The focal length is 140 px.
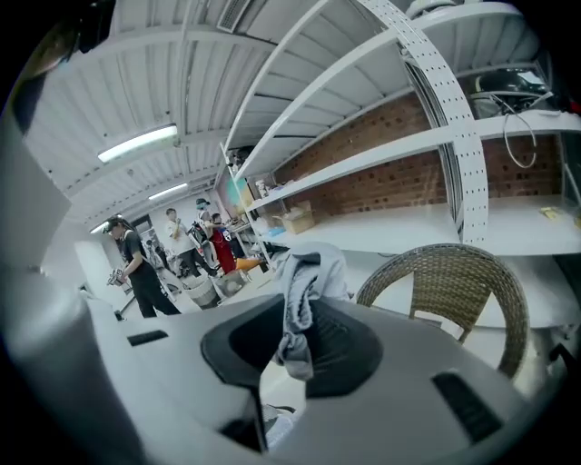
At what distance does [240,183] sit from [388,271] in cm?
188.7

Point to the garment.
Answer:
(304, 295)

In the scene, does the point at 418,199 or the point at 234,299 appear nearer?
the point at 418,199

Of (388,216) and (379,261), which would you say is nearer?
(388,216)

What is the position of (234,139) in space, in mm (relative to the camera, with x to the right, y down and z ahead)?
(-701, -1076, 1375)

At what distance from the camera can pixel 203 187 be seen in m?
4.770

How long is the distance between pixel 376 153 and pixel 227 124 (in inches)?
125.95

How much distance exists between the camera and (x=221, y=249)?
2.233 metres

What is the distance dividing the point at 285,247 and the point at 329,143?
2010 millimetres

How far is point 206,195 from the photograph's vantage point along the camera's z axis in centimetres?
502.7

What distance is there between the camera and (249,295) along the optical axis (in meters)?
1.656

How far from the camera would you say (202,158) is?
10.502ft

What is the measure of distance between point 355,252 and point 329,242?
667 mm

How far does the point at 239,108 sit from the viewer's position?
1.965 meters

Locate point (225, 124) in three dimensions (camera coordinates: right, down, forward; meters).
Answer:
(-1.438, -2.220, 2.288)

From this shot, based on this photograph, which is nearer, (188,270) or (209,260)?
(209,260)

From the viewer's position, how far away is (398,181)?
2.973 ft

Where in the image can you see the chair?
(457,278)

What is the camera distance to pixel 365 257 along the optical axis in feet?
4.089
